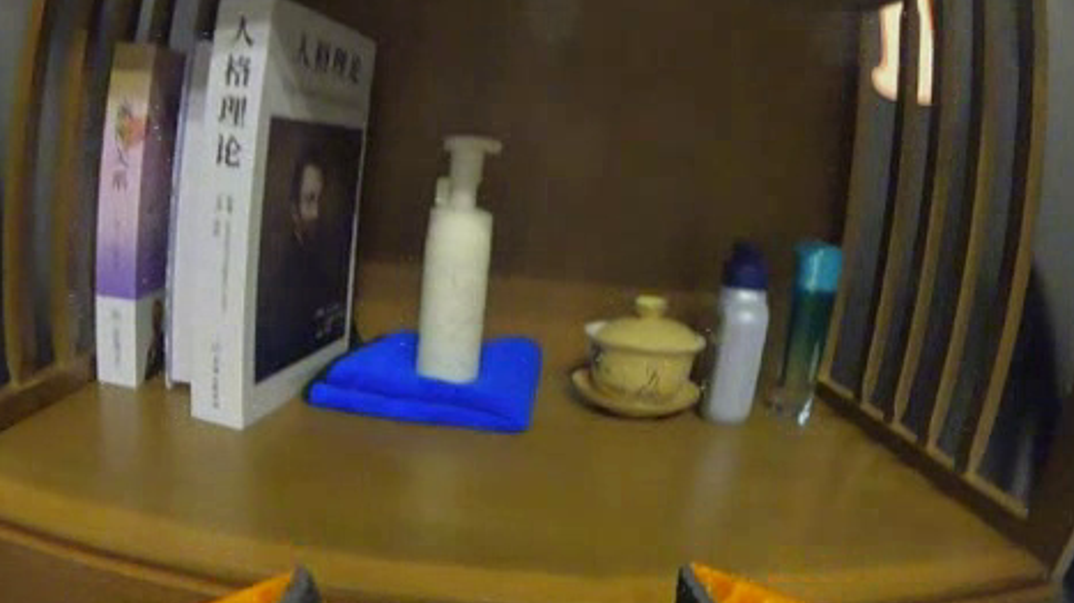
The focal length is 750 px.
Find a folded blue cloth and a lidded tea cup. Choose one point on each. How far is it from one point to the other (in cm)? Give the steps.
Folded blue cloth: at (419, 399), depth ≈ 44.5 cm
Lidded tea cup: at (642, 355), depth ≈ 46.6 cm
Difference in the image plane ≈ 14.1 cm
Depth difference = 46.6 - 44.5 = 2.1 cm
Total distance = √(difference in the image plane² + depth difference²) = √(14.1² + 2.1²) = 14.3 cm
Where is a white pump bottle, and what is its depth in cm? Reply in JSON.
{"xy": [456, 263], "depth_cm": 48.3}
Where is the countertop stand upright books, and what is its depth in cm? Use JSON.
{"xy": [258, 212], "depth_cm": 38.7}
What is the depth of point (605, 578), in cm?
27.7
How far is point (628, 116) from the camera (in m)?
0.57
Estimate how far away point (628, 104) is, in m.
0.57
